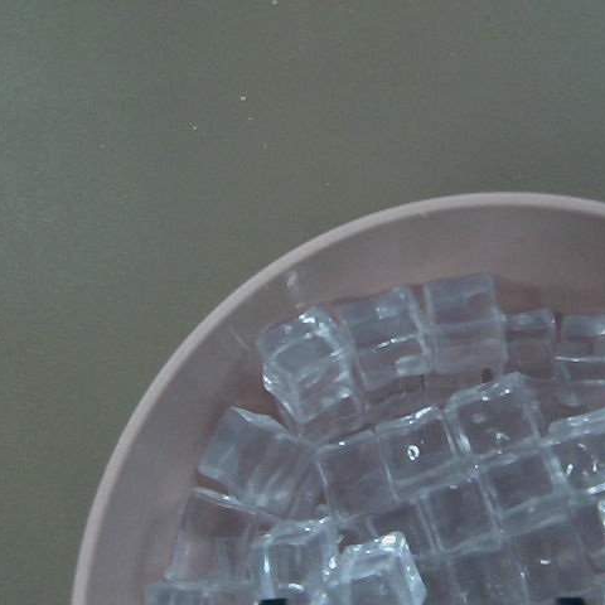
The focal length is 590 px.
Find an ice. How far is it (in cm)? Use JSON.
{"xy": [262, 465], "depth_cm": 17.1}
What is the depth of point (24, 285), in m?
0.256
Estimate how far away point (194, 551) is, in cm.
15.9
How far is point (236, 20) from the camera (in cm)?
27.1
